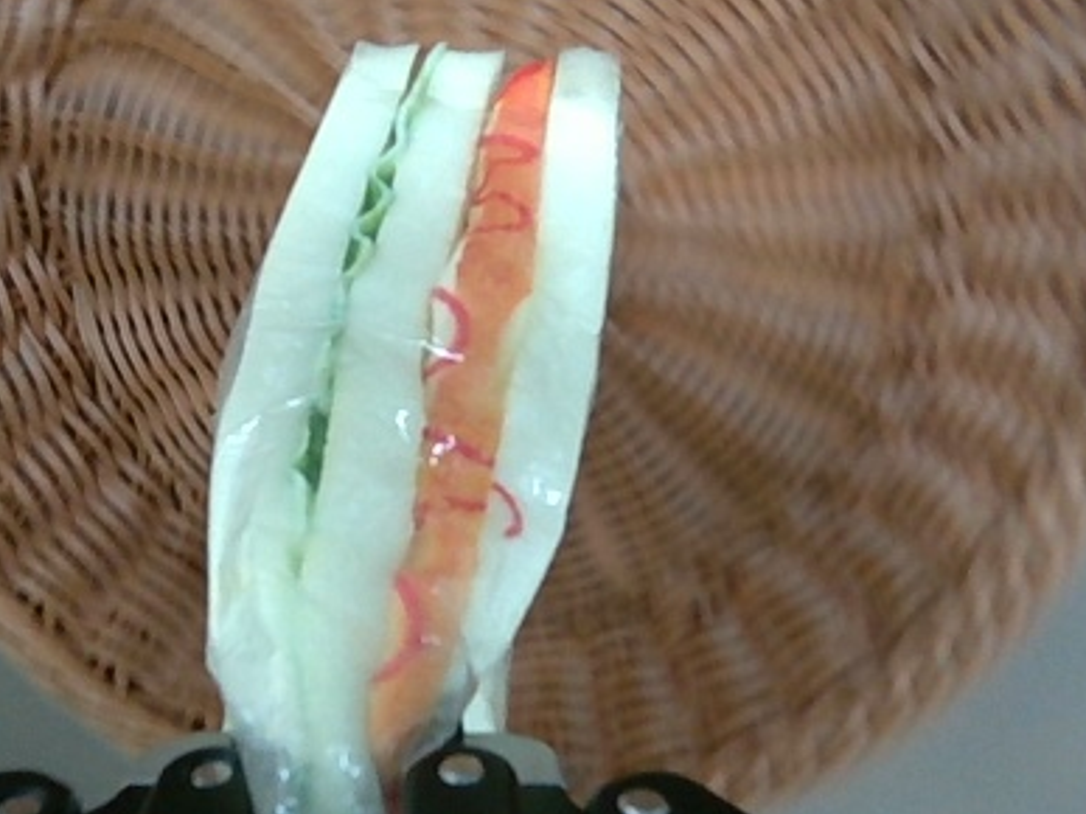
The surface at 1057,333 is 0.044 m above the table.
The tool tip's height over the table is 0.132 m.
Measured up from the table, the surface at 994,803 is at 0.000 m.
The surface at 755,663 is 0.036 m above the table.
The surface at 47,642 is 0.052 m above the table.
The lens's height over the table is 0.278 m.
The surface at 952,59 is 0.020 m above the table.
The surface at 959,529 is 0.044 m above the table.
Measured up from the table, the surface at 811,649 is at 0.041 m.
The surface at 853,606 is 0.039 m above the table.
